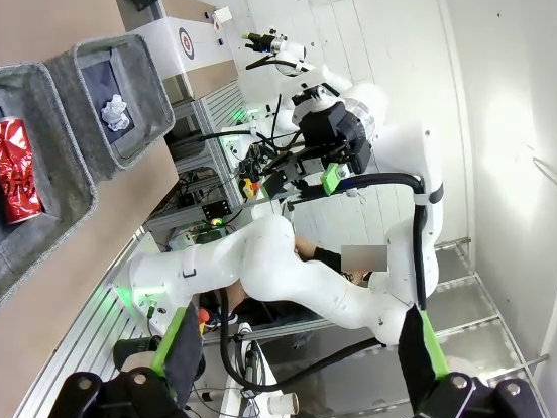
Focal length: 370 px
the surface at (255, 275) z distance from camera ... 29 in
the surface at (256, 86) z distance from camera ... 120 in
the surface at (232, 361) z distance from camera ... 42 in
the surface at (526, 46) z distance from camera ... 71 in
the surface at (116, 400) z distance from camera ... 4 in
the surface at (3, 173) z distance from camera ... 14 in
